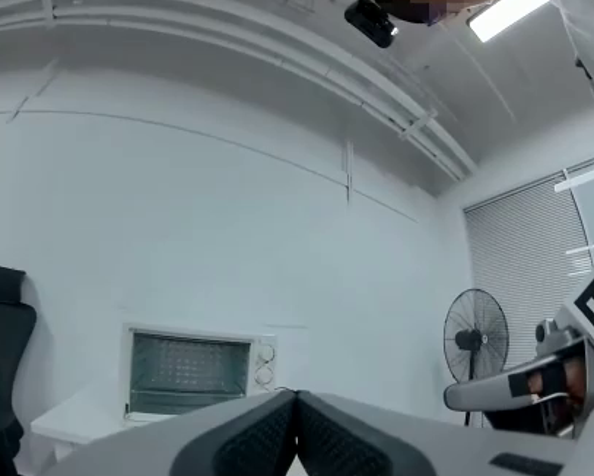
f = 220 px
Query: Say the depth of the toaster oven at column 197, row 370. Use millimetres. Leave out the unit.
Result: 658
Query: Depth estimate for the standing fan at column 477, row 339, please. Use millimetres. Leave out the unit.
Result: 1269
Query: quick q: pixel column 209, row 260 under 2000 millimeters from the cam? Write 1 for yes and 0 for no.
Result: 1
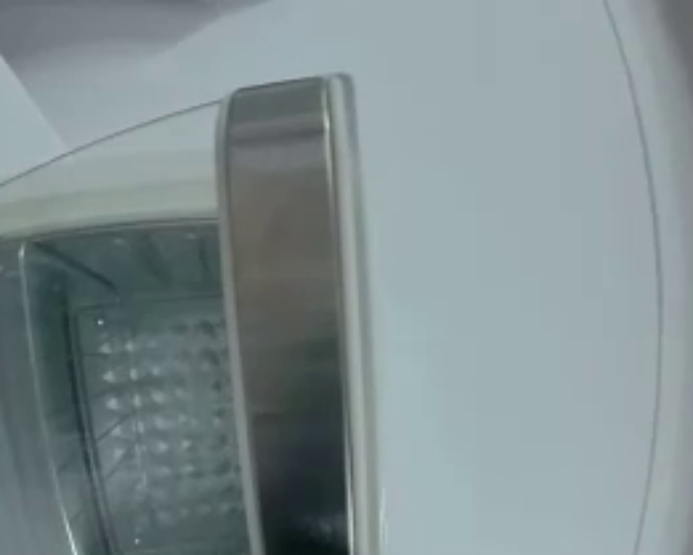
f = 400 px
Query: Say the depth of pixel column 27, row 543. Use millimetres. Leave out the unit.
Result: 191
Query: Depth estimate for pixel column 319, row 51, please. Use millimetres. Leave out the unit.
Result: 841
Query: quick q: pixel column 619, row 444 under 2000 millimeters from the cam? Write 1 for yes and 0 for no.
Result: 1
